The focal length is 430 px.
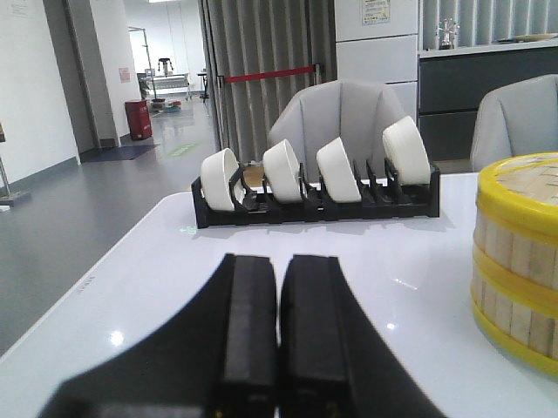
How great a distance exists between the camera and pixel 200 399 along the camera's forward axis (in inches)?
2.67

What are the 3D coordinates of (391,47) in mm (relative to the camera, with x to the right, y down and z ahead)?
(769, -985, 2971)

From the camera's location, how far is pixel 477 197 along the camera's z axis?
41.4 centimetres

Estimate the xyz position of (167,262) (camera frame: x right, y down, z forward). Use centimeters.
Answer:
(-16.2, 10.5, 61.9)

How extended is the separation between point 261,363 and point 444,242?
1.880 feet

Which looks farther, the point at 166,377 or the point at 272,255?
the point at 272,255

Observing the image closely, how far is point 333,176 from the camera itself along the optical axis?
0.686 m

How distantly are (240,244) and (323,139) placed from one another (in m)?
0.952

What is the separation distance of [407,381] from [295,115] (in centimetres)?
148.1

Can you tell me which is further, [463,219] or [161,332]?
[463,219]

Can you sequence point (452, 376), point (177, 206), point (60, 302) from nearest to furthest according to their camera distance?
point (452, 376), point (60, 302), point (177, 206)

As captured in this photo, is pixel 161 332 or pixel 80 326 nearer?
pixel 161 332

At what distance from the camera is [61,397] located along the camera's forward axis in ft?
0.216

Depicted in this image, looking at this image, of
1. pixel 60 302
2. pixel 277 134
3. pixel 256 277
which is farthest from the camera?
pixel 277 134

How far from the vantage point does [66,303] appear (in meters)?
0.533

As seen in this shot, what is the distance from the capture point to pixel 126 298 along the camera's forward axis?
531mm

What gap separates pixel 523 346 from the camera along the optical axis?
1.199 feet

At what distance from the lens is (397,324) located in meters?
0.436

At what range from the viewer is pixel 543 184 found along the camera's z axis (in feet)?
1.194

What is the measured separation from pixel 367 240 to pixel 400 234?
5.3cm

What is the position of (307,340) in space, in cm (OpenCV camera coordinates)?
(0.5, 3.0, 8.5)
